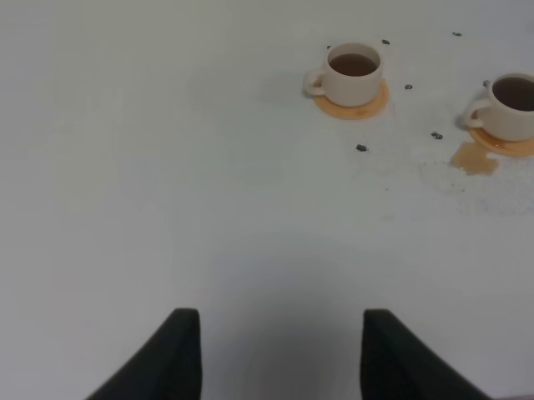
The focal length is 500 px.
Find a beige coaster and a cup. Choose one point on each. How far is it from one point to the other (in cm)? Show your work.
Beige coaster: at (364, 112), depth ≈ 48.6 cm
Cup: at (347, 91), depth ≈ 46.9 cm
Gap across the image ≈ 2.5 cm
Depth gap = 48.6 − 46.9 = 1.7 cm
Distance = √(gap across the image² + depth gap²) = √(2.5² + 1.7²) = 3.0 cm
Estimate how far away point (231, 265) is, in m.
0.390
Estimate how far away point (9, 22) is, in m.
0.580
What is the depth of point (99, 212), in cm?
42.1
